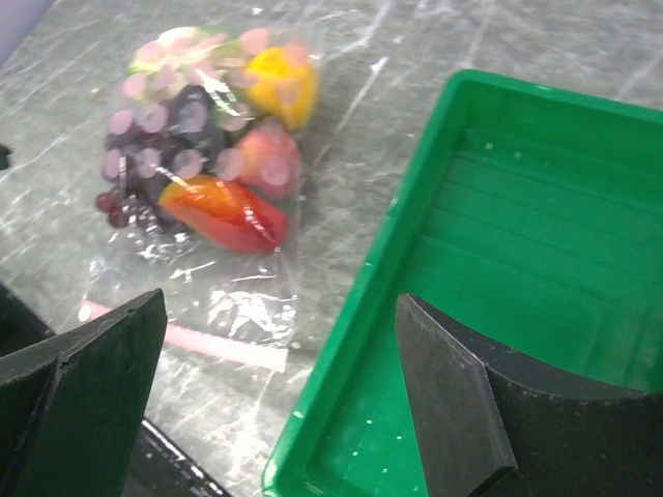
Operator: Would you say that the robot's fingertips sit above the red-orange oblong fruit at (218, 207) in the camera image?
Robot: no
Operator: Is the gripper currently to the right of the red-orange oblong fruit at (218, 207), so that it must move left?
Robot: yes
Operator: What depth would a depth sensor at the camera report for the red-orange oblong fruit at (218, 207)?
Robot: 15.0 inches
